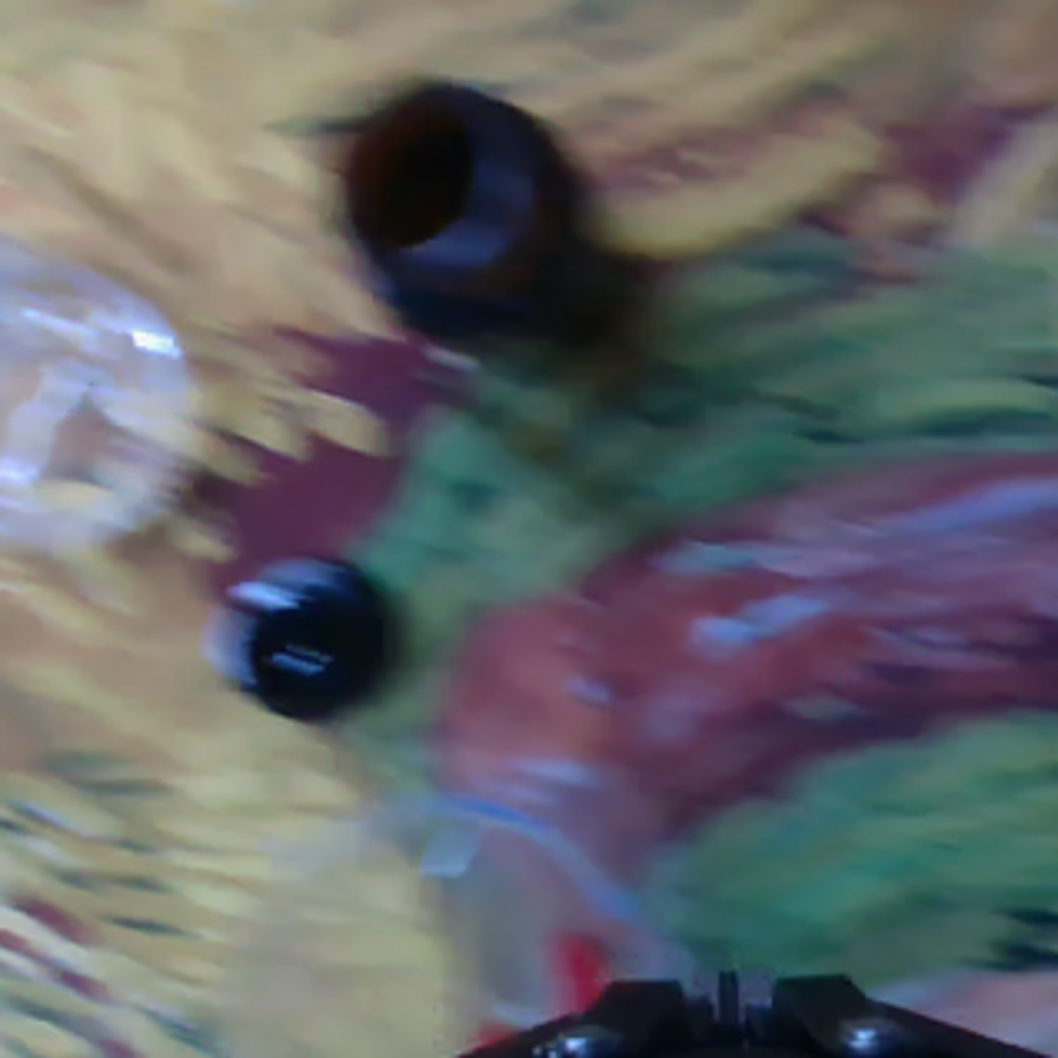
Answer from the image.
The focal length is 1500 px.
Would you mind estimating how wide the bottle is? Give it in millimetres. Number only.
51
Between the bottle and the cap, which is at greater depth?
cap
